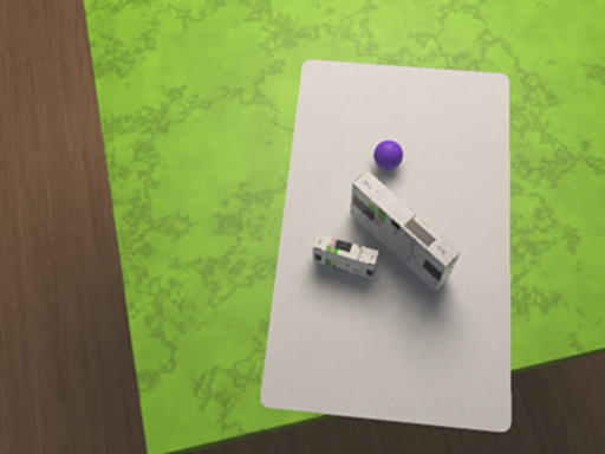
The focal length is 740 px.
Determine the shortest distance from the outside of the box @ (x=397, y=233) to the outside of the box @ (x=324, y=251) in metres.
0.029

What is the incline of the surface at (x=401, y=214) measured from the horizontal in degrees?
1

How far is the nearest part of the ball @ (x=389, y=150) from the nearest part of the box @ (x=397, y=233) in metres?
0.051

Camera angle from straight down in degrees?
23

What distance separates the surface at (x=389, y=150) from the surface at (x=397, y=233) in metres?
0.140

